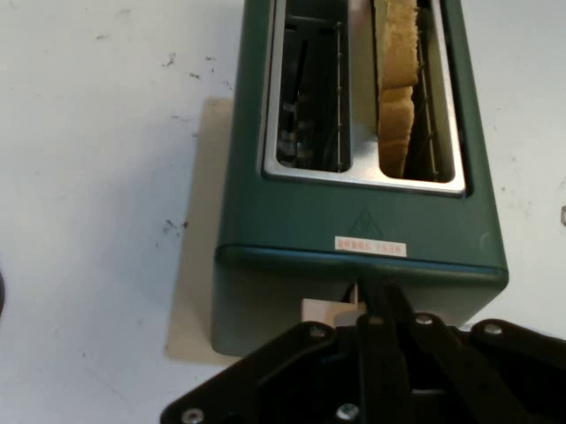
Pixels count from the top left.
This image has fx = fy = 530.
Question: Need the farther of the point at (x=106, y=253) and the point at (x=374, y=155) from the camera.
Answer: the point at (x=106, y=253)

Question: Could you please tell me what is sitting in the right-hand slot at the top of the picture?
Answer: A slice of bread.

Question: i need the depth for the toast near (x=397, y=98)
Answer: about 23.4cm

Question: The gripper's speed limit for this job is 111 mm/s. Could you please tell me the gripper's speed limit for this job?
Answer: The gripper's speed limit is 111 mm/s.

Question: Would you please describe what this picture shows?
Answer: A green toaster with a slice of bread in one of its two slots stands on a white surface, with a black gripper at the bottom of the view.

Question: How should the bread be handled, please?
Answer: Grip it gently so that it doesn't crush or tear.

